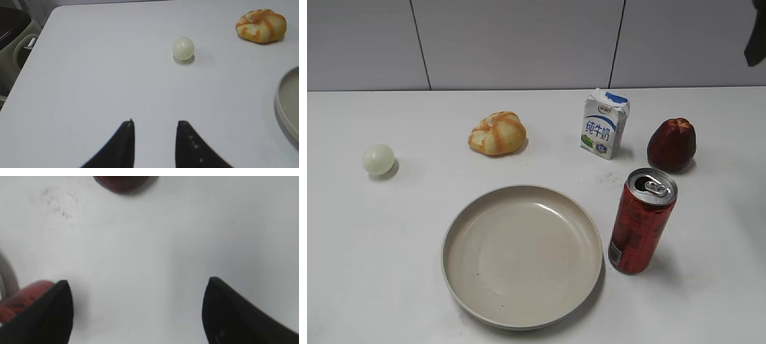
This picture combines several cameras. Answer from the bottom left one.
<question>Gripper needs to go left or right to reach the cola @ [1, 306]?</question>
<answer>left</answer>
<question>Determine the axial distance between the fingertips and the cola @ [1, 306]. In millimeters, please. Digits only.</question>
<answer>114</answer>
